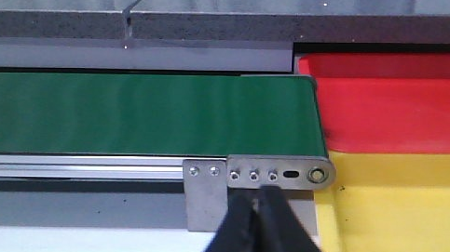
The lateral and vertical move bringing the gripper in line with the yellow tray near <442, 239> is 14.1 cm to the right and 15.6 cm down.
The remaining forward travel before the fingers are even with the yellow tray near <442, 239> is 20.0 cm.
